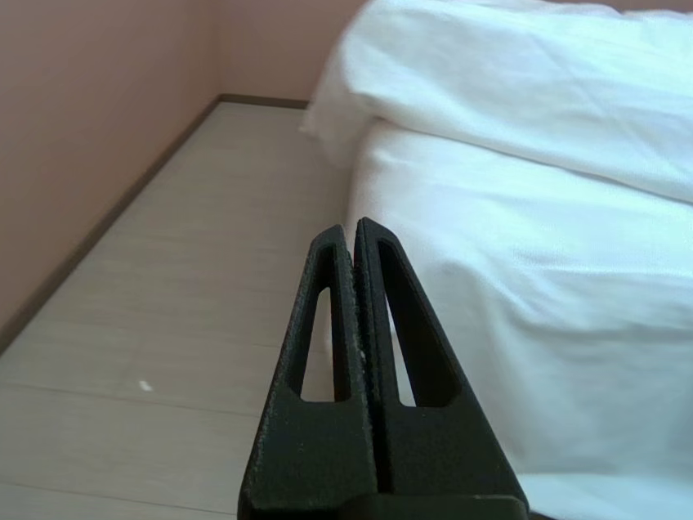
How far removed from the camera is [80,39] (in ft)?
3.985

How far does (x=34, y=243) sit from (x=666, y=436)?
1.160 metres

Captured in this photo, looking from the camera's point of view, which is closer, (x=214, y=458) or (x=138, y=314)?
(x=214, y=458)

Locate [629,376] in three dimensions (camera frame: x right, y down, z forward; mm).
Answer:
(245, 102, 478)

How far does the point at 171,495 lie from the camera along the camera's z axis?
0.806 metres

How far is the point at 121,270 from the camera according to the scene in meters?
1.301

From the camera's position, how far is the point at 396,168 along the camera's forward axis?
0.585m

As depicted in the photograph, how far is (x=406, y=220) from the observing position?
0.491 metres

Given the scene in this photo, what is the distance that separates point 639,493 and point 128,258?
1.205 meters

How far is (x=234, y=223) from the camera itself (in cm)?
156.9

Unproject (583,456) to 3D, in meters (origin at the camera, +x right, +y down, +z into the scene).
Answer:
(0.220, 0.184, 0.509)

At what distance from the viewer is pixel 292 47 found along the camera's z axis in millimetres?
2468

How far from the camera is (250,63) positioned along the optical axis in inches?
98.98

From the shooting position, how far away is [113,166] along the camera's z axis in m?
1.463

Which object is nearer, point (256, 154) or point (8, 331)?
point (8, 331)

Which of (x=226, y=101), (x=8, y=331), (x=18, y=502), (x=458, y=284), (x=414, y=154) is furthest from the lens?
(x=226, y=101)

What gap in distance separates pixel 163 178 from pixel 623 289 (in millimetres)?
1614

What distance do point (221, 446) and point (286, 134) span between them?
5.330ft

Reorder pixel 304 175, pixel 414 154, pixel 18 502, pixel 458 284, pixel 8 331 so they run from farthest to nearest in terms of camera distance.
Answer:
pixel 304 175
pixel 8 331
pixel 18 502
pixel 414 154
pixel 458 284

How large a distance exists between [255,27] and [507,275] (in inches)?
90.60

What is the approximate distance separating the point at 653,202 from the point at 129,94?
4.693ft

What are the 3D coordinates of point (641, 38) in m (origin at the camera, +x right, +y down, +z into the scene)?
(0.377, -0.284, 0.710)

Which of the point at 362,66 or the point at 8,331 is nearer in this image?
the point at 362,66
